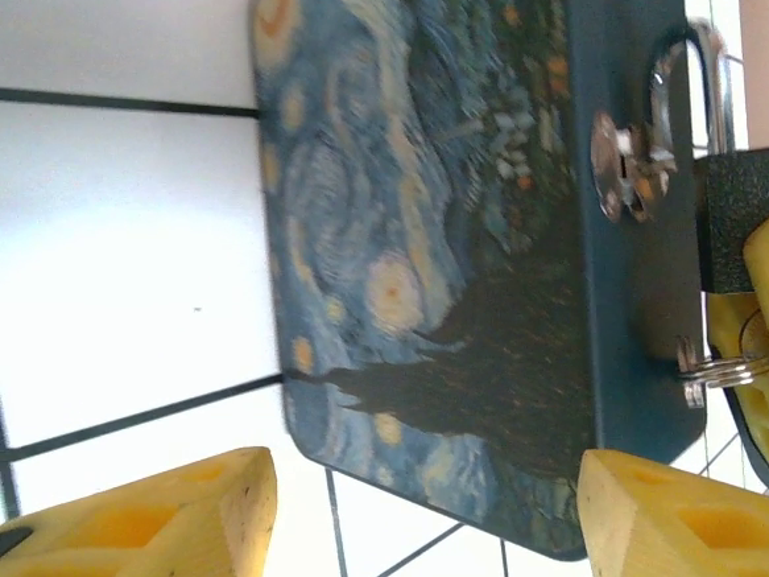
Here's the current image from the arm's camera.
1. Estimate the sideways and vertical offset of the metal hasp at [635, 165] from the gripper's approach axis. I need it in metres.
right 0.050 metres and up 0.043 metres
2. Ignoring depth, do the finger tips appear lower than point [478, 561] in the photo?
no
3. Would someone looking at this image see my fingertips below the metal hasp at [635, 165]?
yes
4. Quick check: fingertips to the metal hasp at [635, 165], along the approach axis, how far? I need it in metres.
0.055 metres
